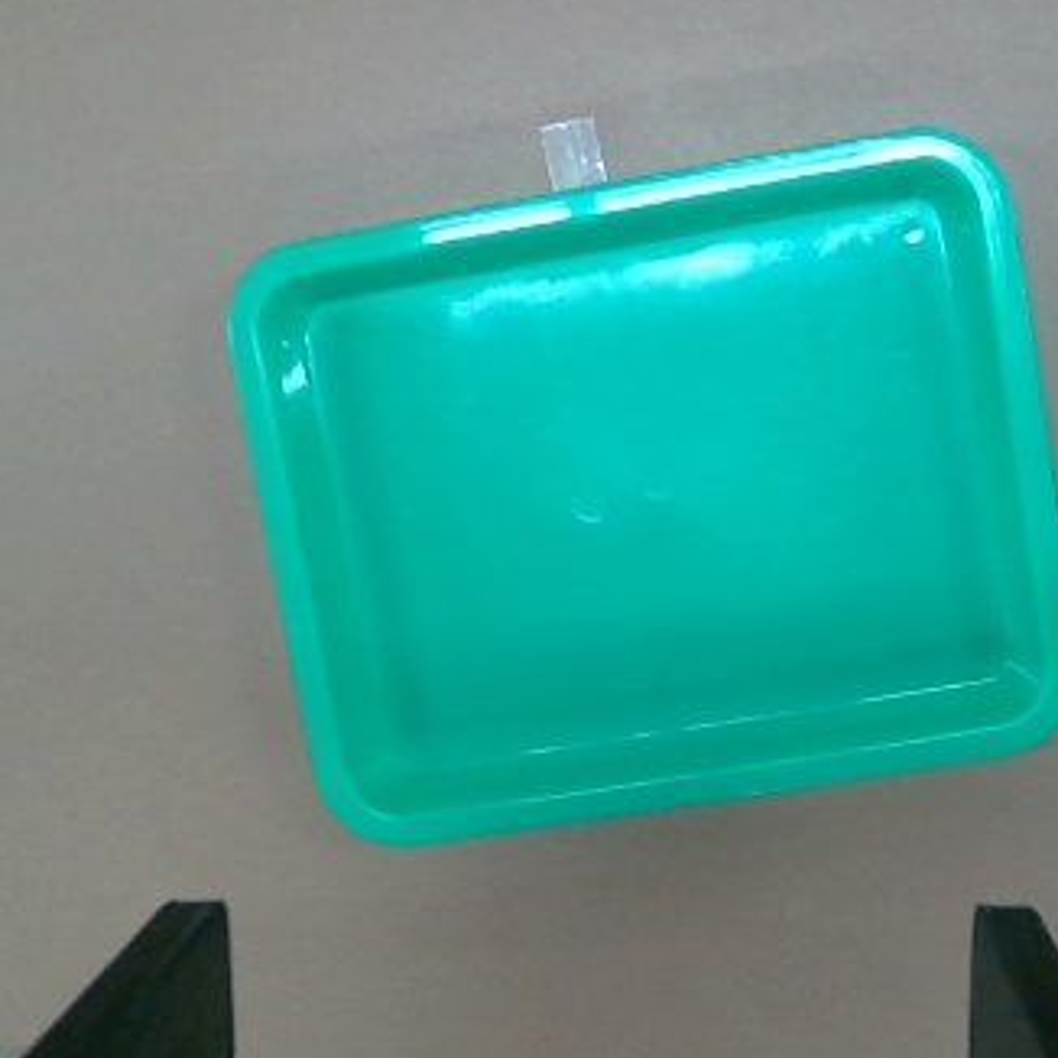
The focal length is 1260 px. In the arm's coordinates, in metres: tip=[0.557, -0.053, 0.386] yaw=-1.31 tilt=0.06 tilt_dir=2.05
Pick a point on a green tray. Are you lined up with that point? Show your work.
Green tray: pixel (657, 491)
Going straight down, the gripper lands at: (715, 508)
Gap right in the image ≈ -0.026 m
Gap up in the image ≈ 0.008 m
Image right, in the arm's axes = (cos(yaw), sin(yaw)) = (cos(-1.31), sin(-1.31)) = (0.258, -0.966)
Image up, in the arm's axes = (-sin(yaw), cos(yaw)) = (0.966, 0.258)
Move = gap right × image right + gap up × image up = -0.026 × (0.258, -0.966) + 0.008 × (0.966, 0.258) = (0.001, 0.027) m
Goal = tip + move = (0.557, -0.053) + (0.001, 0.027) = (0.558, -0.026) m
Distance to move = √(0.001² + 0.027²) = 0.027 m
Lined up (within 0.02 m)? 0.027 ≥ 0.02, so no
